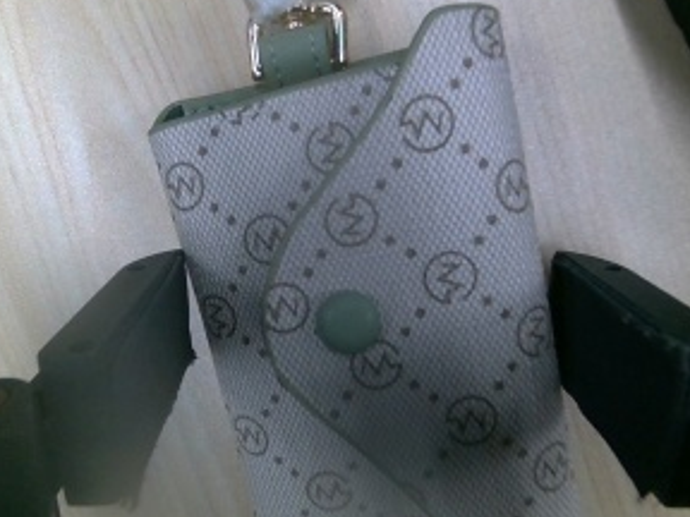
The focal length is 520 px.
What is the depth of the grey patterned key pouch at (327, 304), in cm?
9.1
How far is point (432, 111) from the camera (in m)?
0.079
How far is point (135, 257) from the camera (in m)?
0.118
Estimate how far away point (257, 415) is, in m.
0.098
